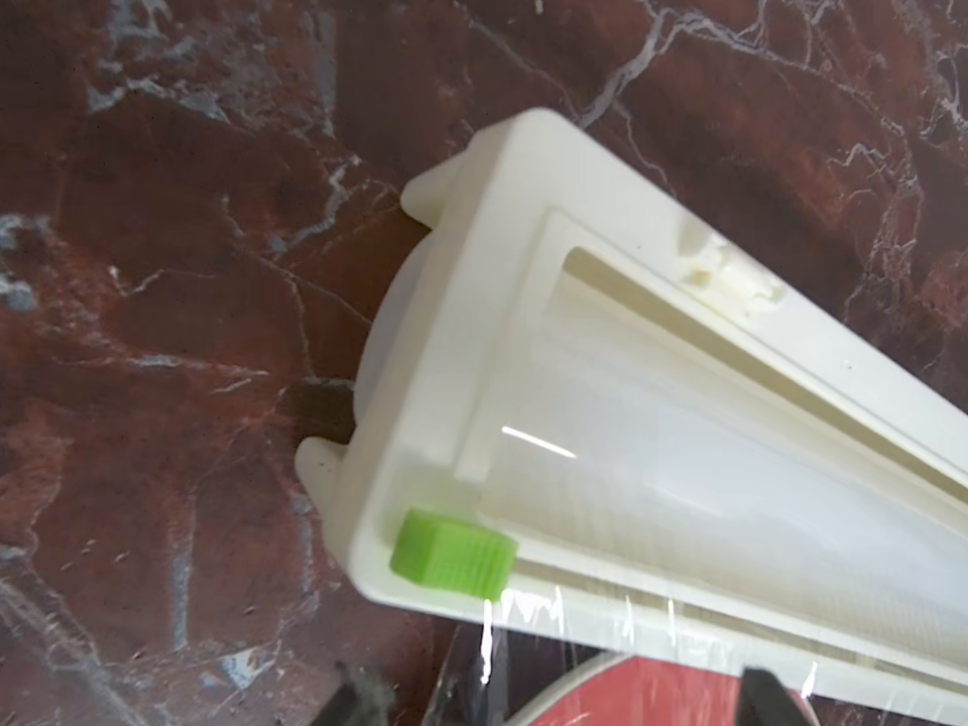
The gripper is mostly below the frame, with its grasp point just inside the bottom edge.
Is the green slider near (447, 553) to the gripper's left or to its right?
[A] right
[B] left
B

